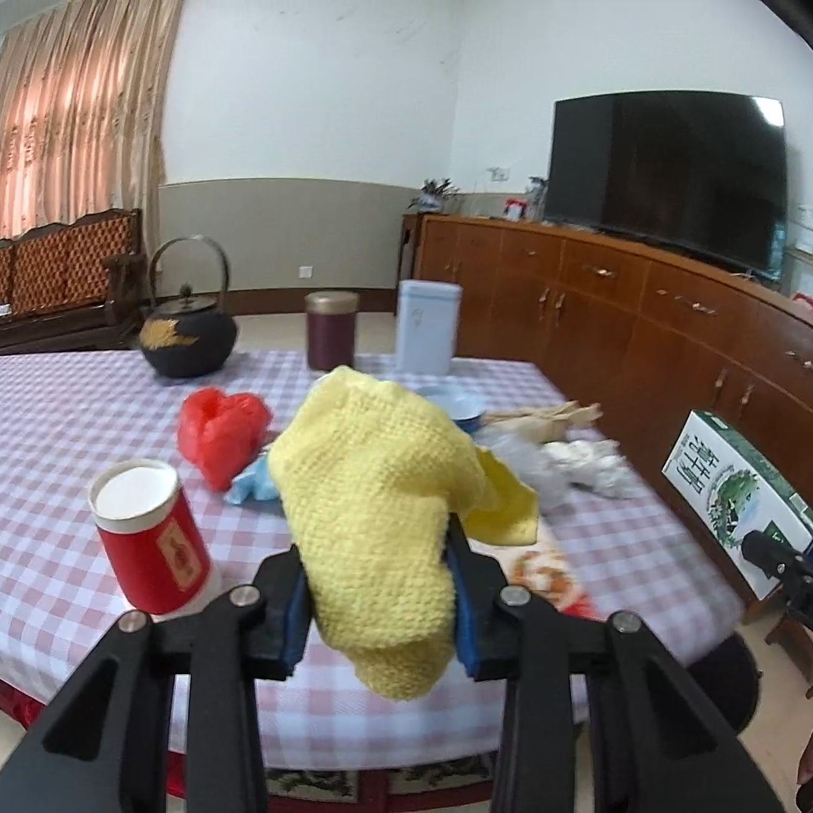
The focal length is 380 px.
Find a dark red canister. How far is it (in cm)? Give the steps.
Location: (331, 331)
Edges: (306, 331), (355, 331)
Apparent size = 355 − 306 = 49 px
Real size ≈ 6.6 cm
Depth = focal length × real size ÷ apparent size = 380 × 6.6 ÷ 49 = 51.2 cm
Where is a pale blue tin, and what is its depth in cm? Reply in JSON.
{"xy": [427, 331], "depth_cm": 51.4}
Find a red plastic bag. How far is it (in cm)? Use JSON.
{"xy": [220, 431], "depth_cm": 27.8}
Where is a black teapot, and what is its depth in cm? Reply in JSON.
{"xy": [185, 337], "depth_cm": 43.3}
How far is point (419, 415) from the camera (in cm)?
10.8
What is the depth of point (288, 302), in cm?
258.6
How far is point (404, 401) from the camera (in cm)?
11.0
